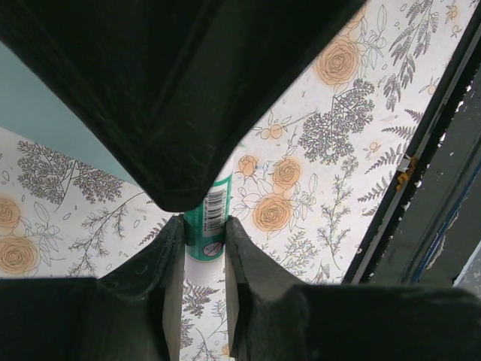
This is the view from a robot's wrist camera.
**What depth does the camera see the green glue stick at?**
5.0 inches

